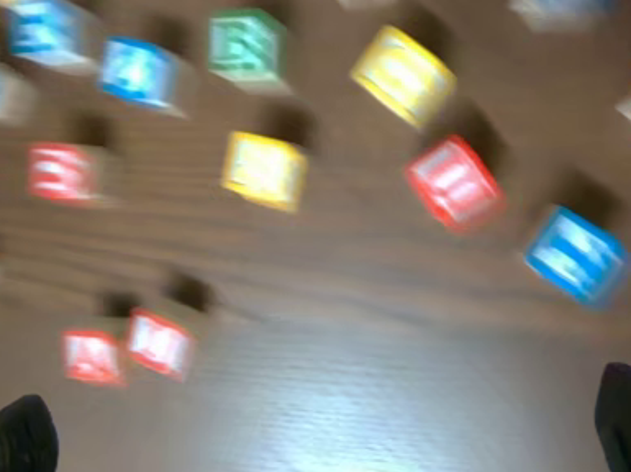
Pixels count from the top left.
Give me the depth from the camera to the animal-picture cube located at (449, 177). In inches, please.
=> 9.7 in or so.
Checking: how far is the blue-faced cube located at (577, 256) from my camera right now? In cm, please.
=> Depth: 23.5 cm.
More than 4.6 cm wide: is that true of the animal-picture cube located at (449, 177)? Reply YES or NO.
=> NO
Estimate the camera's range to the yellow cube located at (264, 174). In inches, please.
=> Maybe 10.5 in.
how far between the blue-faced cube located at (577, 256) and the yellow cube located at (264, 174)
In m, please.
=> It's about 0.151 m.
